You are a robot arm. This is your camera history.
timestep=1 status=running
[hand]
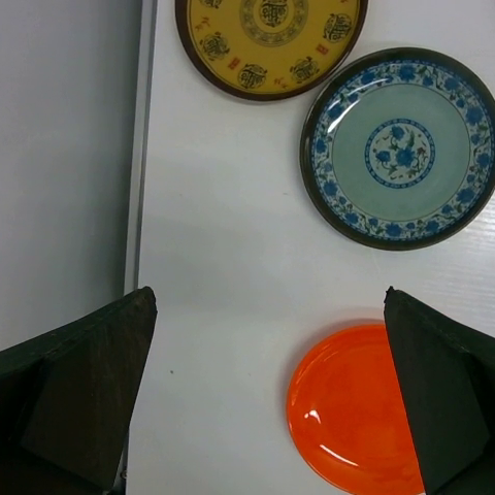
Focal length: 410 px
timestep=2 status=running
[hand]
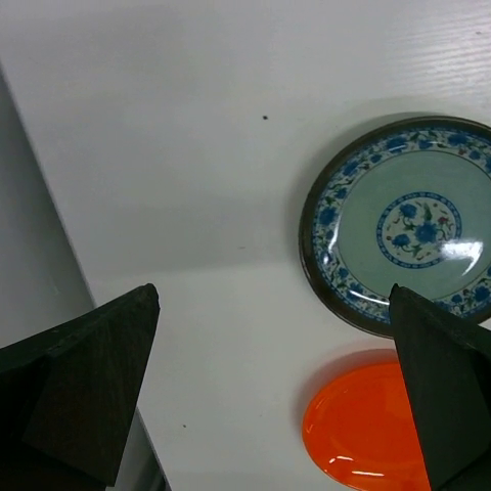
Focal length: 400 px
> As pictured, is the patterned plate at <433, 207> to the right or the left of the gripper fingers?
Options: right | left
right
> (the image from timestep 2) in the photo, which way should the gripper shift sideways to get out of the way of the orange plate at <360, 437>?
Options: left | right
left
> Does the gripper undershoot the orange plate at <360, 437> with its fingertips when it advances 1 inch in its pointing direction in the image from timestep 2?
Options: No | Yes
No
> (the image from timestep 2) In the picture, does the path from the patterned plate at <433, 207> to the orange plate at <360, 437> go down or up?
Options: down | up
down
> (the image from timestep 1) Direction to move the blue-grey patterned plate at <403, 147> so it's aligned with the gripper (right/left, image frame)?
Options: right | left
left
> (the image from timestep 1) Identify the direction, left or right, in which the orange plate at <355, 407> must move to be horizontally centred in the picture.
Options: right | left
left
